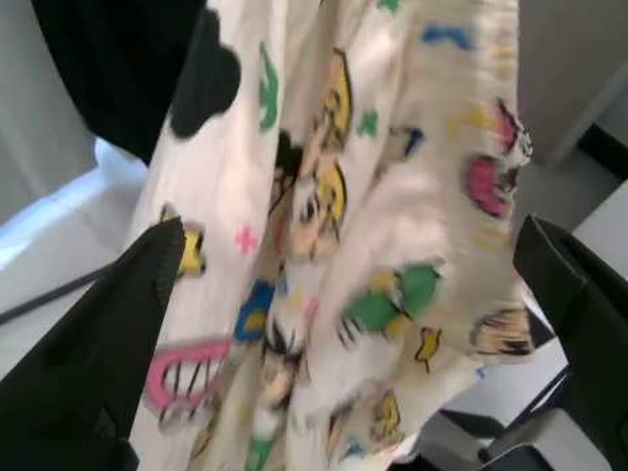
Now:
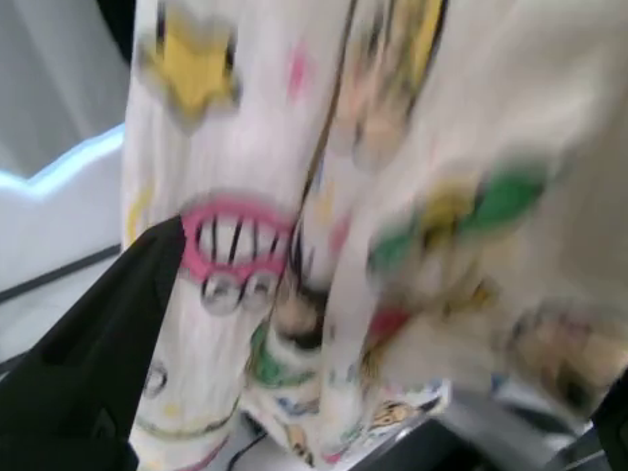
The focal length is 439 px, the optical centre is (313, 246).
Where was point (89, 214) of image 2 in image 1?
[39, 254]
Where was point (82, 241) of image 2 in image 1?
[33, 282]
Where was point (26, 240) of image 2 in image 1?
out of view
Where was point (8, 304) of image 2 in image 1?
out of view
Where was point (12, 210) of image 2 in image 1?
out of view
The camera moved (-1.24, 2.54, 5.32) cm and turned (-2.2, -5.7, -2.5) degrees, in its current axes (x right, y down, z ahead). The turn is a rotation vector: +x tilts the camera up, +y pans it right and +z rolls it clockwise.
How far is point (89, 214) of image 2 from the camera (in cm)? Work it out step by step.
Same point in image 1: (39, 254)
Lens distortion: small
Without the rotation = (39, 254) rotated by (2.2, 5.7, 2.5) degrees = (96, 227)
Parallax in y = 227 − 214 = 13 px
Pixels from centre = 227 − 246 = -19 px
Depth = (focal length × move down − pixels from centre × move ahead) / parallax = (439 × 2.54 − (-19) × 5.32) / 13 = (1115.06 − (-101.08)) / 13 = 1216.14 / 13 = 93.5 cm
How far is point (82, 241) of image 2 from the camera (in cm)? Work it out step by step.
Same point in image 1: (33, 282)
Lens distortion: small
Without the rotation = (33, 282) rotated by (2.2, 5.7, 2.5) degrees = (91, 253)
Parallax in y = 253 − 241 = 12 px
Pixels from centre = 253 − 246 = 7 px
Depth = (focal length × move down − pixels from centre × move ahead) / parallax = (439 × 2.54 − 7 × 5.32) / 12 = (1115.06 − 37.24) / 12 = 1077.82 / 12 = 89.8 cm
